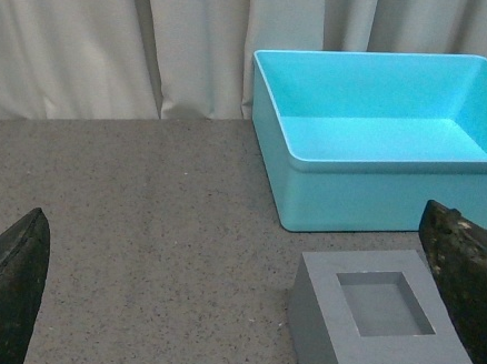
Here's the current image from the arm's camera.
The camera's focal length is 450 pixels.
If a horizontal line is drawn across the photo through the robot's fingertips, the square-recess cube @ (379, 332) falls below it.
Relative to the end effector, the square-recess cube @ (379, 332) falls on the right.
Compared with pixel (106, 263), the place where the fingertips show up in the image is higher.
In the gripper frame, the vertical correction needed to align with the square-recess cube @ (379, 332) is 19.8 centimeters down.
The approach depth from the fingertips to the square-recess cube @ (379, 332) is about 11.5 centimeters.
